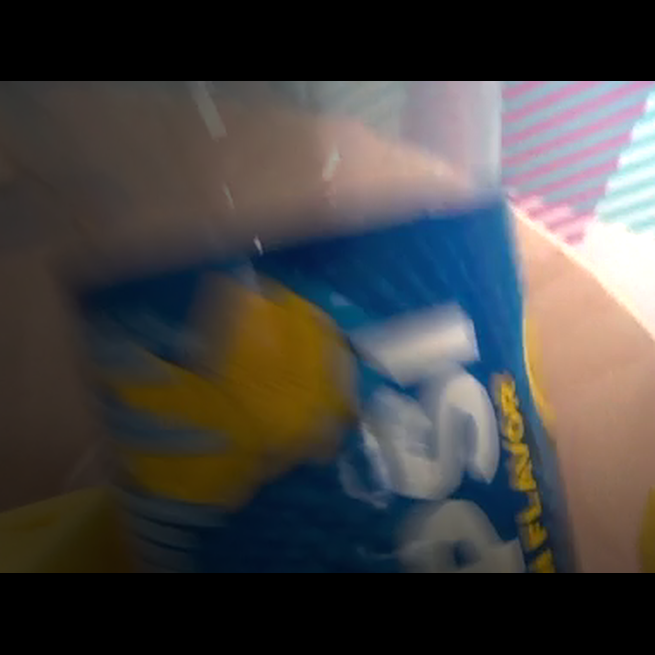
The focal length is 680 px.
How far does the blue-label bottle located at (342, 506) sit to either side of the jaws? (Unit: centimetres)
left 0.5 cm
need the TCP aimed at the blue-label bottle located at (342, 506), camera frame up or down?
up
